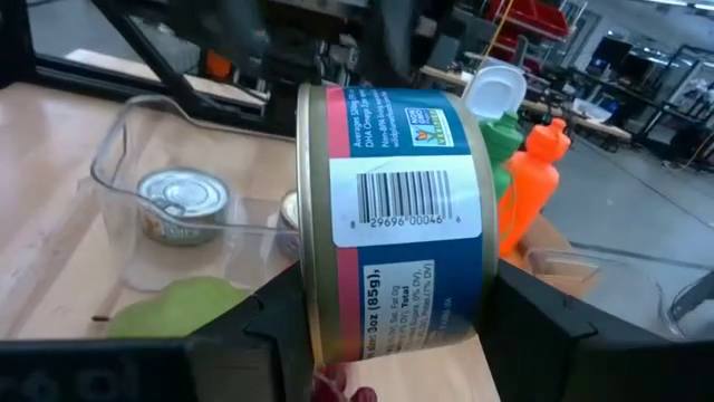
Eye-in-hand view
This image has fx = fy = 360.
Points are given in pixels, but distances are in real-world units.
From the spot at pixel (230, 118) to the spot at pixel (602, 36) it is 5780 millimetres.
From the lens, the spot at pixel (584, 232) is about 2620 millimetres away.
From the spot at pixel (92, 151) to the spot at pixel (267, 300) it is 471 millimetres.
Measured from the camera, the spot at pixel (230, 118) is 573 millimetres away.
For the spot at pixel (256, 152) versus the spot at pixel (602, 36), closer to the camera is the spot at pixel (256, 152).
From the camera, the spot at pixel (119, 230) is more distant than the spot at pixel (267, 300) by 268 millimetres.
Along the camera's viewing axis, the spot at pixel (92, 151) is 424 millimetres out.
